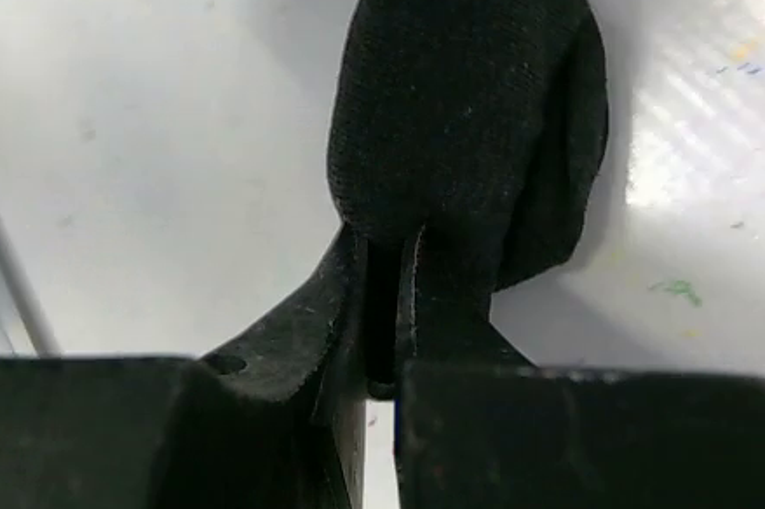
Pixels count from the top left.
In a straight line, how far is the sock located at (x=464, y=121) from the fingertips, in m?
0.034 m

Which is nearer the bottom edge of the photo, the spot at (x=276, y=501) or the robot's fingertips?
the spot at (x=276, y=501)

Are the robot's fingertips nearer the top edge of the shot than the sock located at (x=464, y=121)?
no

